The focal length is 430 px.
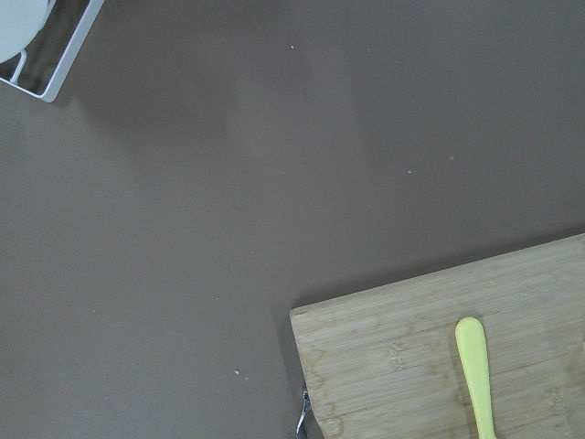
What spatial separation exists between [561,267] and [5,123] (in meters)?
0.439

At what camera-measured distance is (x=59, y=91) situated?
321mm

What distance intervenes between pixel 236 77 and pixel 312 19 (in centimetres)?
7.5

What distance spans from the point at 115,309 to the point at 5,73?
0.638 ft

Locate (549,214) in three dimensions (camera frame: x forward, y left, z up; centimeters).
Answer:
(34.3, -20.8, 0.6)

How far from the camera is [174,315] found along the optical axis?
32.7cm

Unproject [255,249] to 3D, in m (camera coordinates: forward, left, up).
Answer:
(0.330, 0.029, -0.021)

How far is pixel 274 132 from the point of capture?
0.330m

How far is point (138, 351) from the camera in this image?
0.326m

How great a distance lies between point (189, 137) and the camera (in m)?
0.326

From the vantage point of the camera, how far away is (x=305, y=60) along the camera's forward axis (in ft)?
1.086

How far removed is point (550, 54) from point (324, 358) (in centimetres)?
30.2

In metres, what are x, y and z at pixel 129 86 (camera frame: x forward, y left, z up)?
(0.324, 0.124, 0.103)

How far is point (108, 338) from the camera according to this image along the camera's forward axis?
32.4cm

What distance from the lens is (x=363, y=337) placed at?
0.318 metres

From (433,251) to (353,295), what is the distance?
0.247 ft

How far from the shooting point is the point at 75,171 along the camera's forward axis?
0.322m

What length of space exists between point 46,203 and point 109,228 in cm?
5.0
